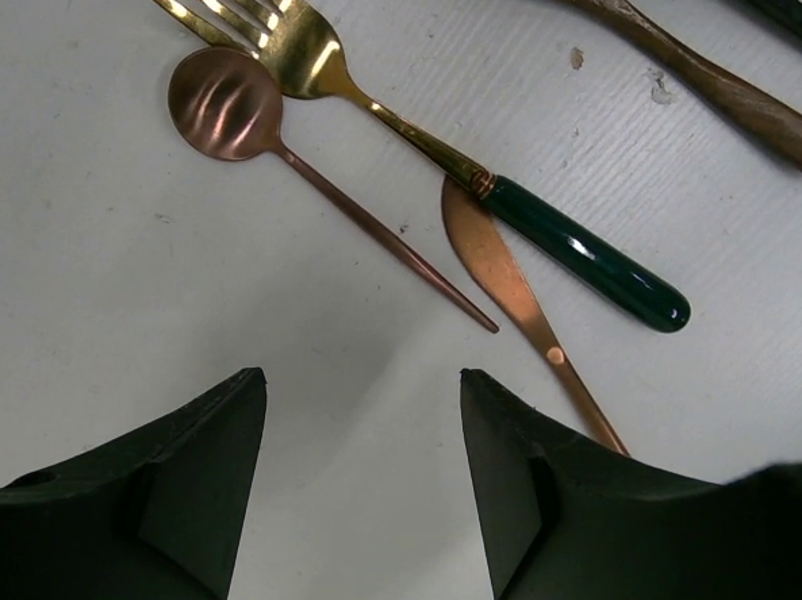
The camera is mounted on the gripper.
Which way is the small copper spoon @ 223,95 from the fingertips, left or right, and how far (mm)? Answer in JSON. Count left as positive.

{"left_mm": 36}

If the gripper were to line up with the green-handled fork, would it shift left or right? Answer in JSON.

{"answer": "left"}

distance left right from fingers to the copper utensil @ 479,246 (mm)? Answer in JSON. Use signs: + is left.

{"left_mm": -38}

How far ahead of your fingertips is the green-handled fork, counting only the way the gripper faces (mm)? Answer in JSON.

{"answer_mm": 69}

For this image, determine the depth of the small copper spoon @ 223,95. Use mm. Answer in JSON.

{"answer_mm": 141}

